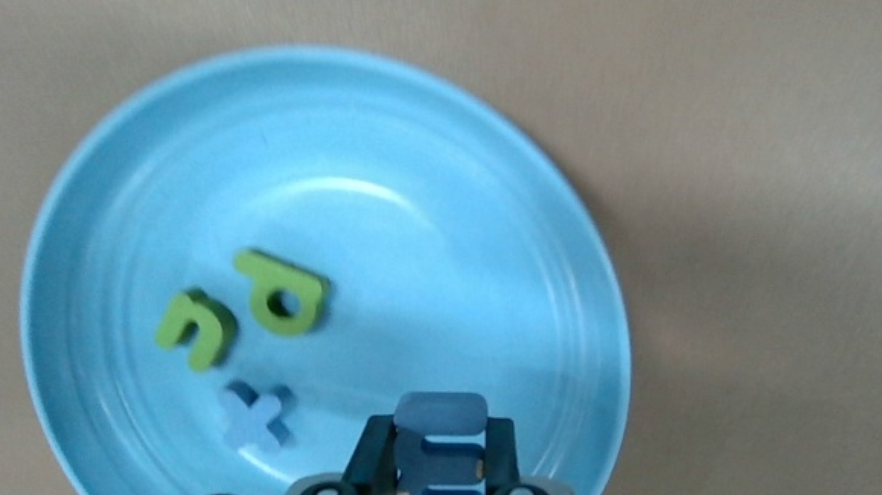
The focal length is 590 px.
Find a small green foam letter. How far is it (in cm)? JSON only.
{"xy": [276, 277], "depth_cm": 19.7}
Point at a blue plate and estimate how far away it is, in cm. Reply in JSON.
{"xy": [343, 163], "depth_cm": 19.6}
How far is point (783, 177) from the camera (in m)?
0.190
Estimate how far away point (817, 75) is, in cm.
18.3
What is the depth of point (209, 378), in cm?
21.6
